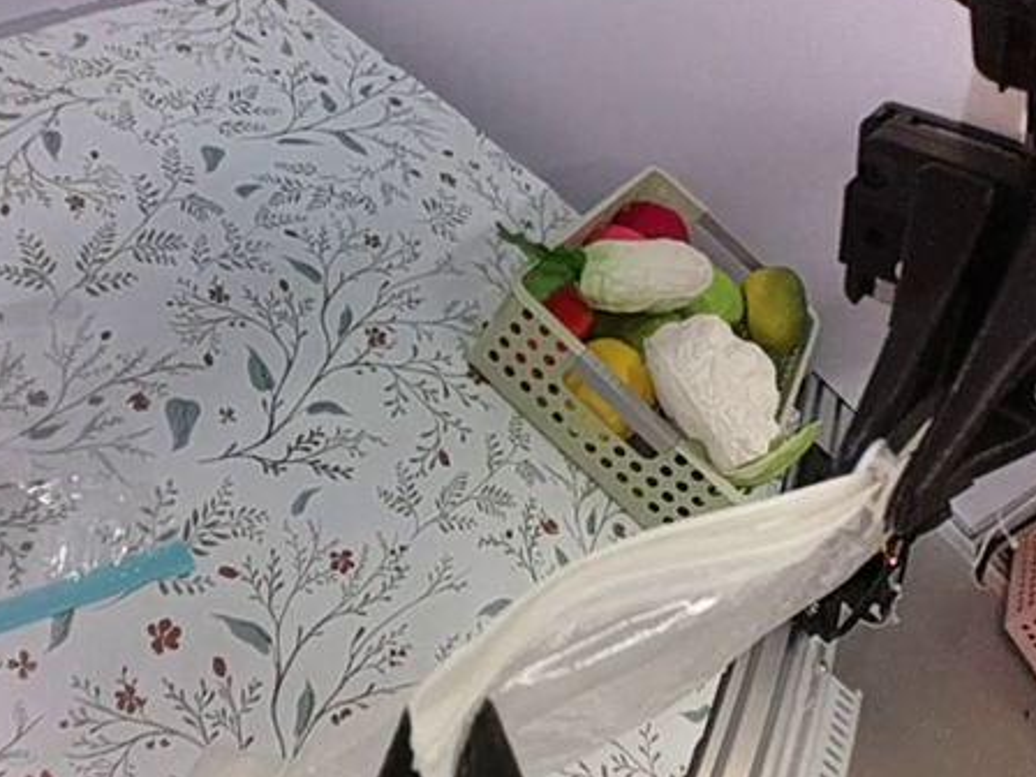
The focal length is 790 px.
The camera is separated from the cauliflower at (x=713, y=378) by 43.4 centimetres.
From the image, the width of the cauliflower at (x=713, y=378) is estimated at 9.6 centimetres.
